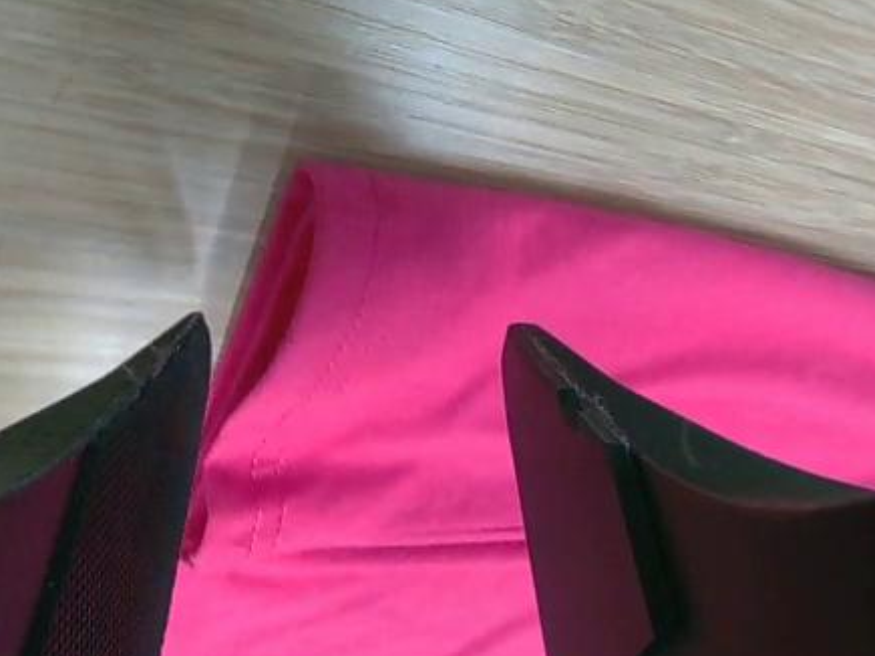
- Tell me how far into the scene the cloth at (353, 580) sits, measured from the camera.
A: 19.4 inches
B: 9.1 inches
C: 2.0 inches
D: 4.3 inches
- B
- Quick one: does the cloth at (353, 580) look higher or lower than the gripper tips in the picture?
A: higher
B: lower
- B
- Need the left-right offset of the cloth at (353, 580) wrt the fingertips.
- left by 0.2 inches
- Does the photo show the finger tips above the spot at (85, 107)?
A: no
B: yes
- A
